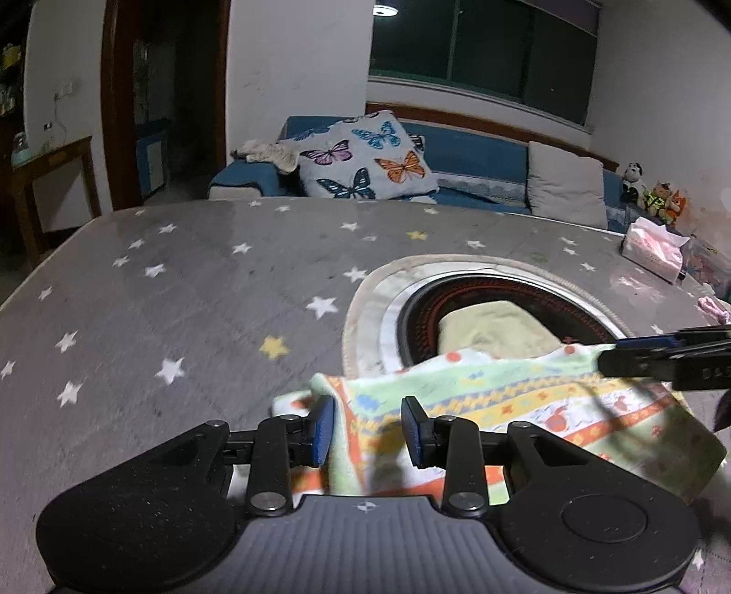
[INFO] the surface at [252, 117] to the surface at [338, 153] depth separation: 9 in
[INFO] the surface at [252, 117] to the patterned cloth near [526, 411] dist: 78 in
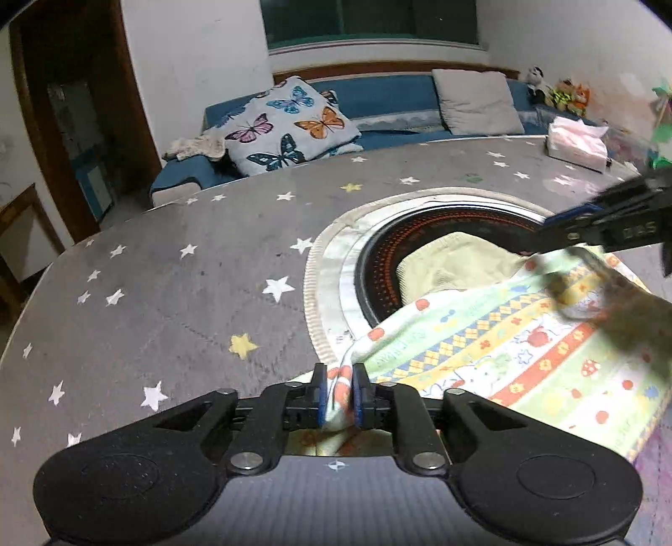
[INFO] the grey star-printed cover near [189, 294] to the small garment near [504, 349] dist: 10 in
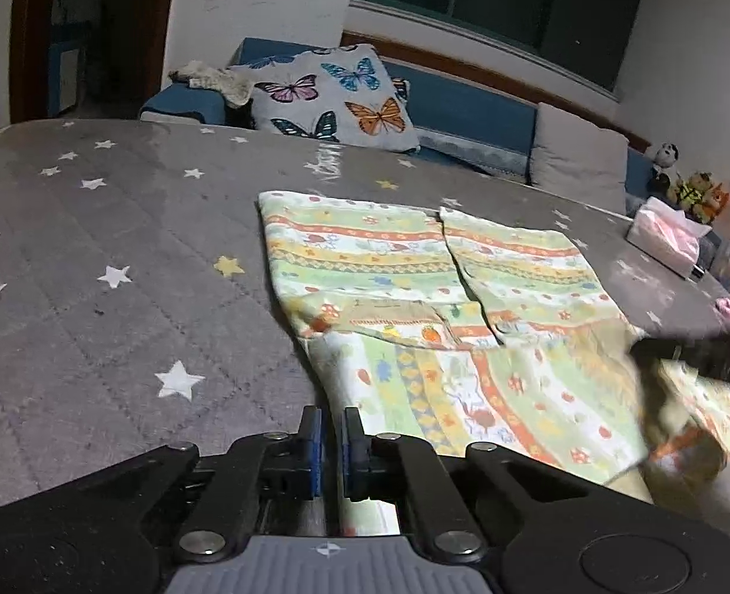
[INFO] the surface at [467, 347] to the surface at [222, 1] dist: 77 in
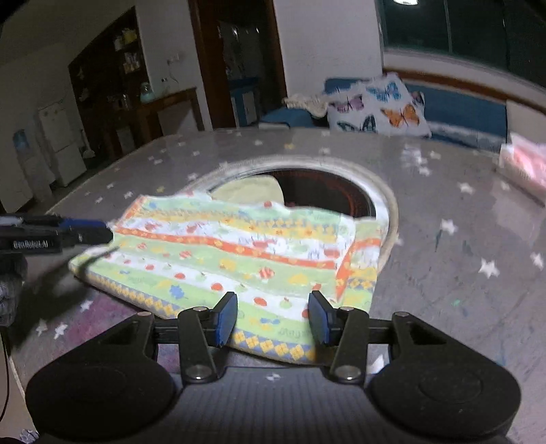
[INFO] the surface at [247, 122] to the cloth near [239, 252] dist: 134 in
